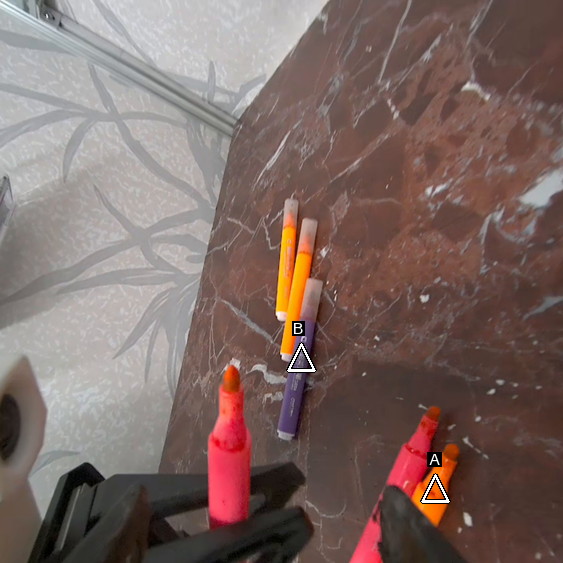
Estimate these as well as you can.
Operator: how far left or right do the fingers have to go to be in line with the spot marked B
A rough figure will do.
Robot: Right by 4cm
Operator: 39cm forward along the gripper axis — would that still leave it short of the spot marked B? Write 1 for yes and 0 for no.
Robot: 0
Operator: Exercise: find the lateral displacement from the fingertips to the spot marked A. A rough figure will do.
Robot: Right by 9cm
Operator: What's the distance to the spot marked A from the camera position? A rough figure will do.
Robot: 17cm
